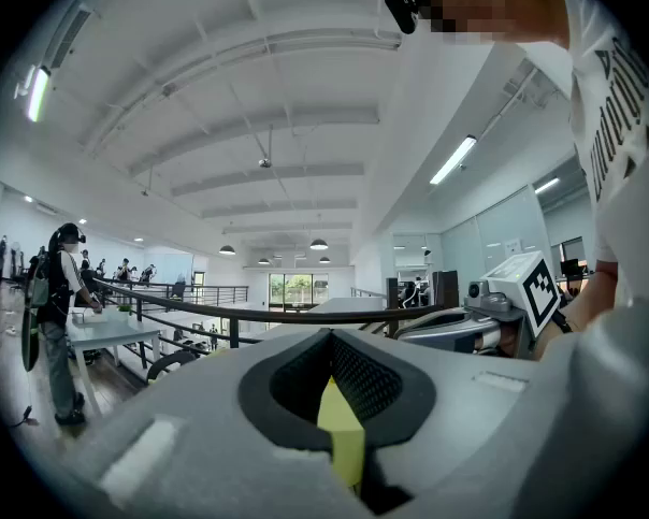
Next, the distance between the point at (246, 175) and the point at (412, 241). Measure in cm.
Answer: Approximately 448.9 cm.
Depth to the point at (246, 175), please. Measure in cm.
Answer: Approximately 351.3 cm.
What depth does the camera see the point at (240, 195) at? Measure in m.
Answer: Approximately 4.238 m.
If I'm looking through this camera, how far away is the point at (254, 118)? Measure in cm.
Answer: Approximately 194.6 cm.
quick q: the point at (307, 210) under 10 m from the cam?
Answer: Yes.
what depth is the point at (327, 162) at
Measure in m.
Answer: Approximately 3.238 m.
